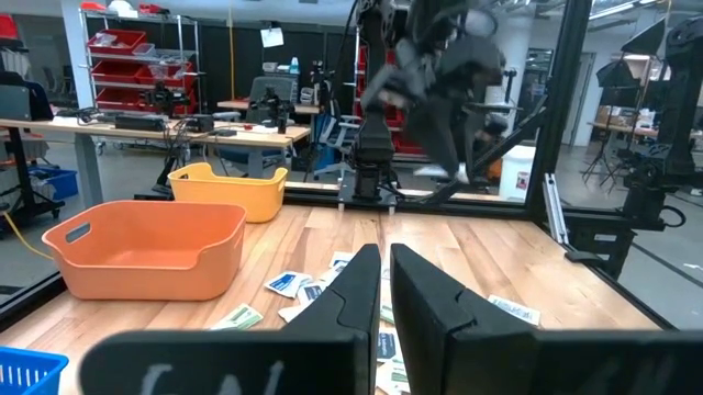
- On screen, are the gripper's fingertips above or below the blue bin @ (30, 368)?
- above
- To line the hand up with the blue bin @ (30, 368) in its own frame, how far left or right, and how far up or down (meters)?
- left 0.244 m / down 0.145 m
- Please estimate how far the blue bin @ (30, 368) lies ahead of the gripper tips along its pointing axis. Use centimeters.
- 10.0 cm
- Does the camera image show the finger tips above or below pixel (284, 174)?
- below
